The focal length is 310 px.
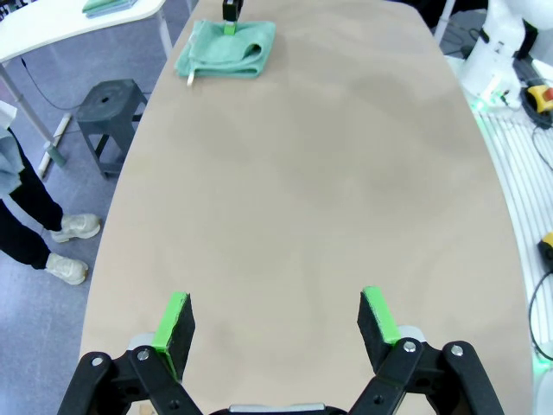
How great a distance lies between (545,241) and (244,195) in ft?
2.047

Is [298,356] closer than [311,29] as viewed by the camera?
Yes

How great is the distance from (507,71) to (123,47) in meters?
2.603

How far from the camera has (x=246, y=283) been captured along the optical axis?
0.357 m

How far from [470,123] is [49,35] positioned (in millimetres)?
1198

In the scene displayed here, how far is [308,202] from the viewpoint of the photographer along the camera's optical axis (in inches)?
15.94

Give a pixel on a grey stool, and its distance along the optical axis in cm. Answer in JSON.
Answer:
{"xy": [108, 103], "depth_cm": 118.6}

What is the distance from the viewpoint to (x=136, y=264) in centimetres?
36.8

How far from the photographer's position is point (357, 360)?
314 millimetres

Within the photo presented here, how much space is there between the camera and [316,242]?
14.95 inches

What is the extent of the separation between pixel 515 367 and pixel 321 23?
2.445ft

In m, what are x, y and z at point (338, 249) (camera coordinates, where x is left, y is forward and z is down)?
(-0.076, 0.375, 0.044)

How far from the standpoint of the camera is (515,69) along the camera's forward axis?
0.728m

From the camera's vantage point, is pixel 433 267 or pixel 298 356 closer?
pixel 298 356

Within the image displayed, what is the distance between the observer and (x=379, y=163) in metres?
0.434

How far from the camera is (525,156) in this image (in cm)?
62.1

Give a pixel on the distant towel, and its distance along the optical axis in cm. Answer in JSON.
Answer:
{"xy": [226, 48], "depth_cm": 53.6}

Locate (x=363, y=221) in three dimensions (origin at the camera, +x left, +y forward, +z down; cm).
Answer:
(-11.2, 39.1, 1.0)

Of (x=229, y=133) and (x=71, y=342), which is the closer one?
(x=229, y=133)
